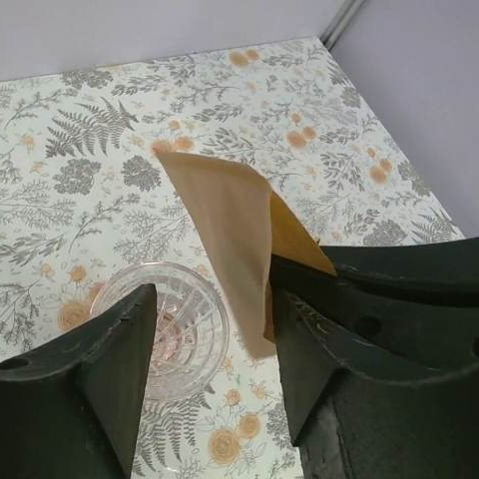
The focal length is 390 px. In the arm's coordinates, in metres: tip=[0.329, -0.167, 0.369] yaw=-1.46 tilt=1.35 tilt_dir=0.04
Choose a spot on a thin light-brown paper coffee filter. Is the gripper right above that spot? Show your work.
Thin light-brown paper coffee filter: at (243, 222)
Where the gripper would land: (112, 391)
Error right in the image ~ 0.002 m
Error up in the image ~ 0.016 m
Image right, in the arm's axes = (cos(yaw), sin(yaw)) = (cos(-1.46), sin(-1.46)) = (0.111, -0.994)
Image up, in the arm's axes = (-sin(yaw), cos(yaw)) = (0.994, 0.111)
Move = error right * image right + error up * image up = 0.002 * (0.111, -0.994) + 0.016 * (0.994, 0.111) = (0.016, 0.000) m
Goal = tip + move = (0.329, -0.167) + (0.016, 0.000) = (0.345, -0.167) m
Distance to move = sqrt(0.016**2 + 0.000**2) = 0.016 m
Lined up (within 0.02 m)? 0.016 < 0.02, so yes
